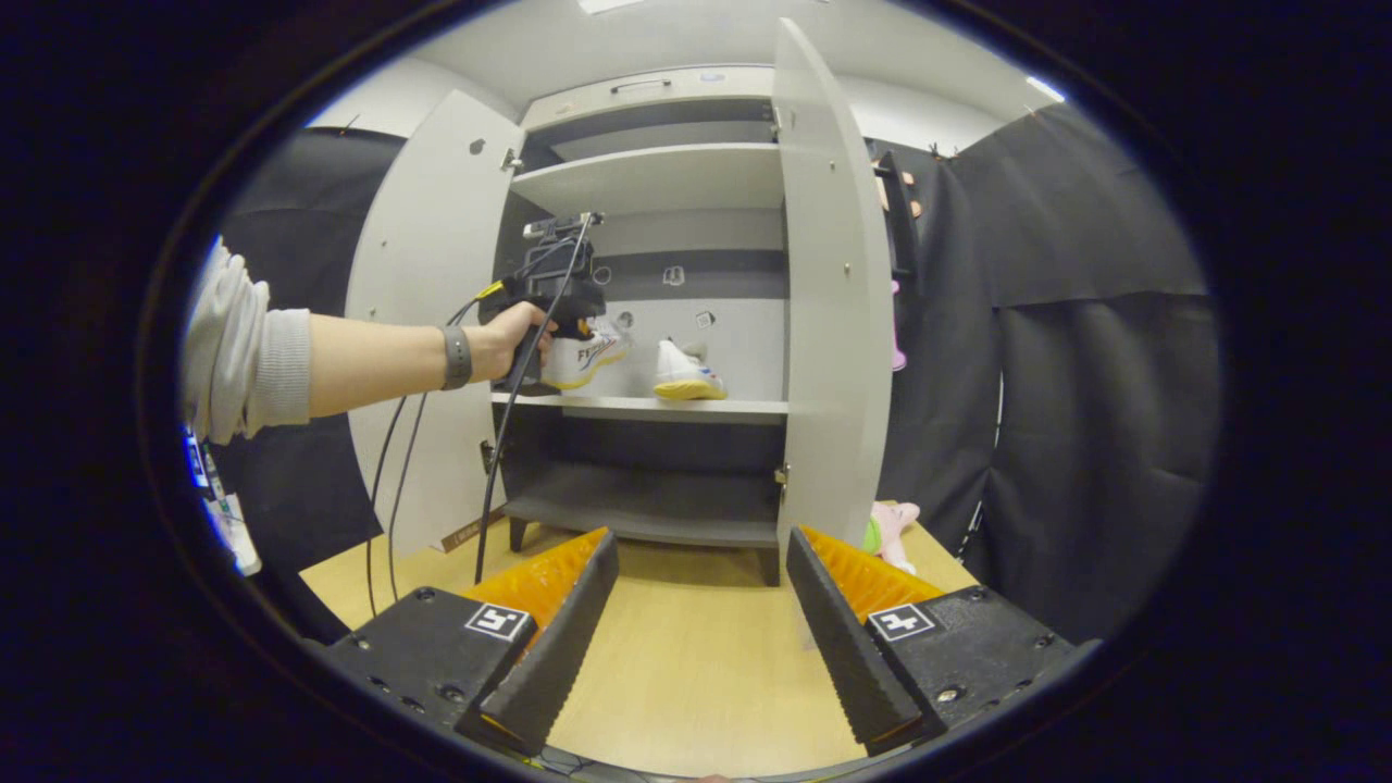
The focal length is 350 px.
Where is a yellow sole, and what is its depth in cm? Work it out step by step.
Location: (683, 389)
Endpoints: (654, 389), (721, 389)
Apparent size = 721 - 654 = 67 px
True size ~ 8.5 cm
Depth = focal length * true size / apparent size = 350 * 8.5 / 67 = 44.4 cm
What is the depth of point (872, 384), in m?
0.178
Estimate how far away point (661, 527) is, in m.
0.462
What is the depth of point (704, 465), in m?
0.715
